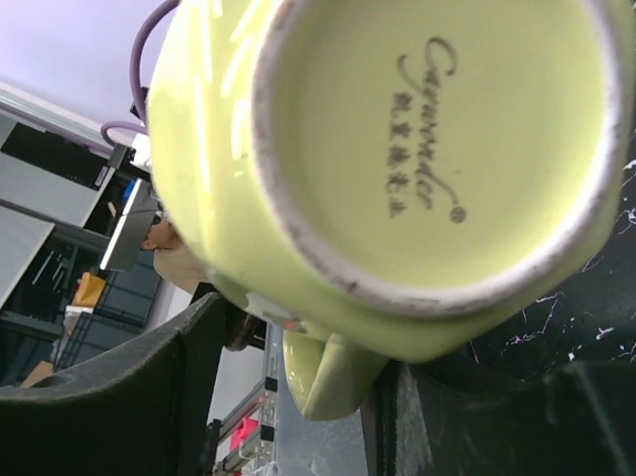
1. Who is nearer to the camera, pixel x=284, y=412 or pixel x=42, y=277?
pixel x=284, y=412
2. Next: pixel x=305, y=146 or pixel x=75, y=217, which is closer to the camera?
pixel x=305, y=146
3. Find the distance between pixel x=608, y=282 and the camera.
14.9 inches
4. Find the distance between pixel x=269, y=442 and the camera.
33.1 inches
